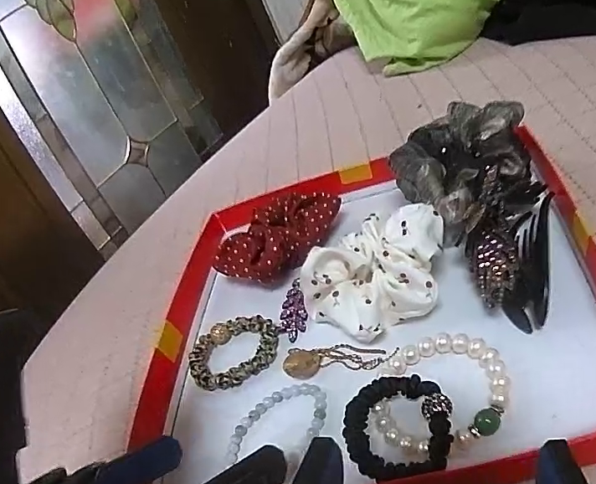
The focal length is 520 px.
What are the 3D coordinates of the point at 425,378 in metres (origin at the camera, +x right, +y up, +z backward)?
(0.062, -0.067, -0.243)

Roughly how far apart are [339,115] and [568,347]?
0.411m

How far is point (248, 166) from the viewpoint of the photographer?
0.574 meters

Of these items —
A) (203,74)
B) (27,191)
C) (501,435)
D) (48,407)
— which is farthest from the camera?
(203,74)

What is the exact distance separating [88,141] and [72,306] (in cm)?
45.0

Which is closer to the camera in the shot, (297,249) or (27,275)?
(297,249)

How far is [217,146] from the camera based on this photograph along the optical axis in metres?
1.074

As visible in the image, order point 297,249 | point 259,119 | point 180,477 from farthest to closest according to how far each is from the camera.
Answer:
point 259,119
point 297,249
point 180,477

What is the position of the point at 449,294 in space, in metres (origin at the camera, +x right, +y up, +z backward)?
(0.085, -0.029, -0.280)

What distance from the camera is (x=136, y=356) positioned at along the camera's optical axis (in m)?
0.383

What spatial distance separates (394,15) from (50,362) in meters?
0.522

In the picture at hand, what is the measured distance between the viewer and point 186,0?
0.962m

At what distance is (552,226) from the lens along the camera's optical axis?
29.0 centimetres

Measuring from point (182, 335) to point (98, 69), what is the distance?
715 millimetres

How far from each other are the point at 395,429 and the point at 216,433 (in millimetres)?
112

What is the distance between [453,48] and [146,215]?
653 millimetres

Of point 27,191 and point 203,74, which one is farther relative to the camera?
point 203,74

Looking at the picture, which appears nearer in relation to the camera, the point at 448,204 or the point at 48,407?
the point at 448,204

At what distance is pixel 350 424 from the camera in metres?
0.223

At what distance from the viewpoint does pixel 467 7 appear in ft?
1.755

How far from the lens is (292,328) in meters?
0.309

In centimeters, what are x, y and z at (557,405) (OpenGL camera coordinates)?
(11.4, -7.2, -19.9)

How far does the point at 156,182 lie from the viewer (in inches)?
38.96
